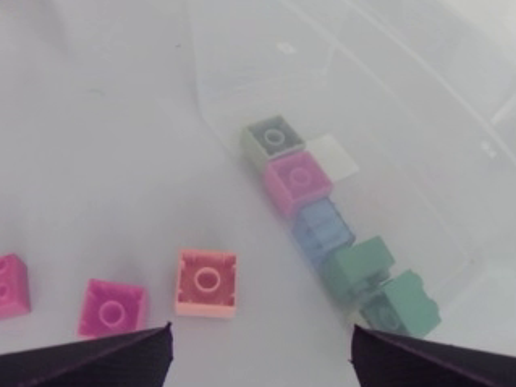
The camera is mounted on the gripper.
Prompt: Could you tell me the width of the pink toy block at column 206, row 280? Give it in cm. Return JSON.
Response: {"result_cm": 3.1}

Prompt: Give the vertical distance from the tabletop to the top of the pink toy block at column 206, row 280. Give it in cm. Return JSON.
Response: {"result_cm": 2.3}

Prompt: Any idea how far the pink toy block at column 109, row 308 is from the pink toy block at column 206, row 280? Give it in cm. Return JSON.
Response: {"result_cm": 5.4}

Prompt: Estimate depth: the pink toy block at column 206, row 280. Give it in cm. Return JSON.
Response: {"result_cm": 19.3}

